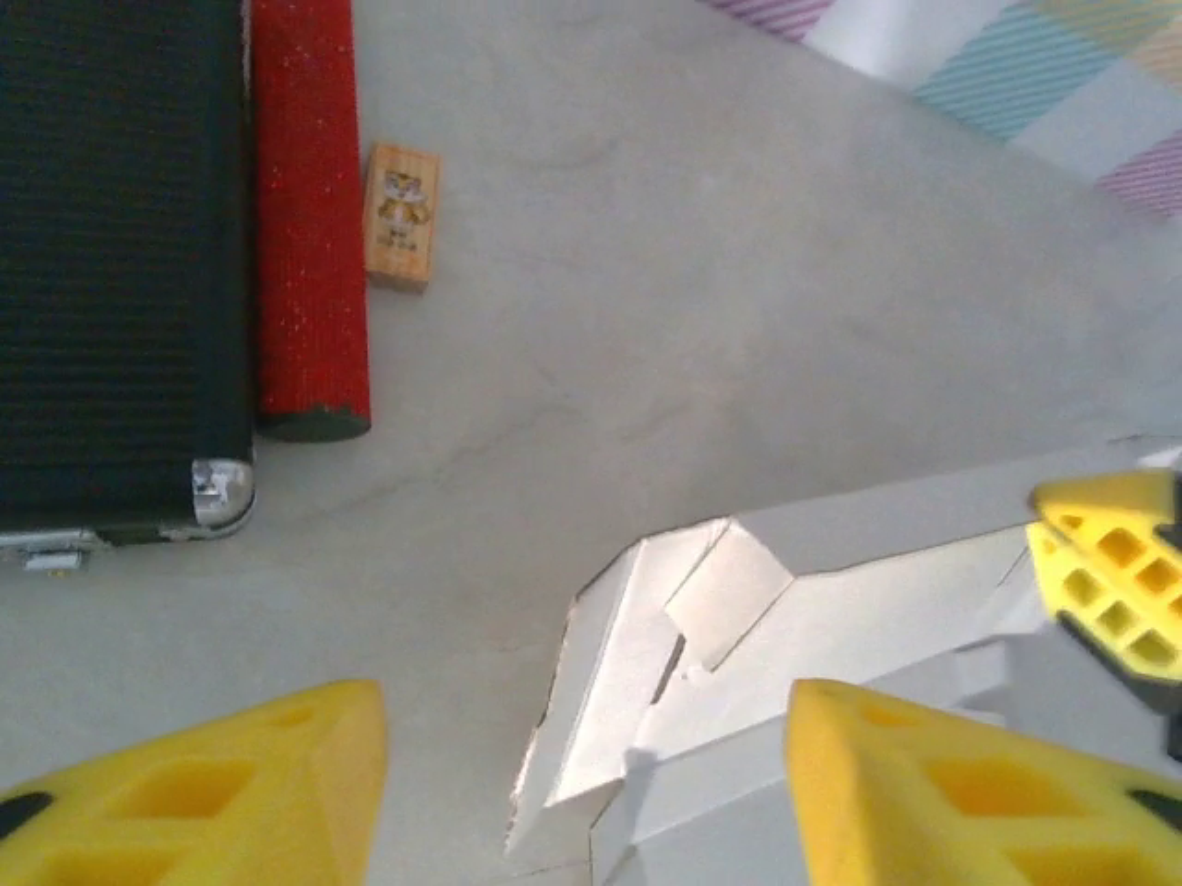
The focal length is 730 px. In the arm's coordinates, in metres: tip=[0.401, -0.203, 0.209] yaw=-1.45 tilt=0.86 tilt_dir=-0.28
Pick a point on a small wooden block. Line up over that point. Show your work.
Small wooden block: at (403, 176)
Where the gripper would land: (364, 697)
Offset right in the picture ≈ -0.004 m
Offset up in the picture ≈ 0.204 m
Picture right, in the arm's axes = (cos(yaw), sin(yaw)) = (cos(-1.45), sin(-1.45)) = (0.121, -0.993)
Picture up, in the arm's axes = (-sin(yaw), cos(yaw)) = (0.993, 0.121)
Move = offset right * picture right + offset up * picture up = -0.004 * (0.121, -0.993) + 0.204 * (0.993, 0.121) = (0.202, 0.029) m
New position = tip + move = (0.401, -0.203) + (0.202, 0.029) = (0.603, -0.174) m
Length of the move = sqrt(0.202^2 + 0.029^2) = 0.204 m
Lined up before moving (within 0.02 m)? 0.204 >= 0.02, so no
